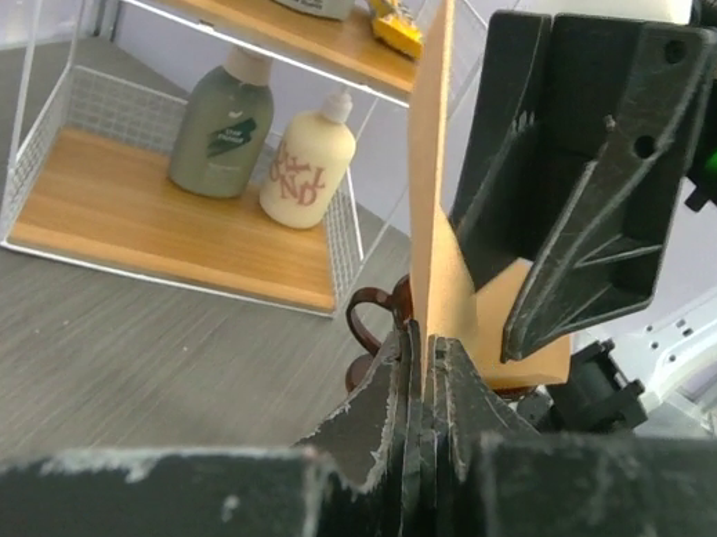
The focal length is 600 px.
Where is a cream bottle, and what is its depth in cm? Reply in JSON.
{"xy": [317, 152], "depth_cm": 63.3}
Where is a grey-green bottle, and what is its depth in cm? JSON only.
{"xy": [227, 122], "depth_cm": 59.6}
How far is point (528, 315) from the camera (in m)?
0.181
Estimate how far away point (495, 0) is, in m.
0.707
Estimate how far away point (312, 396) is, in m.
0.540
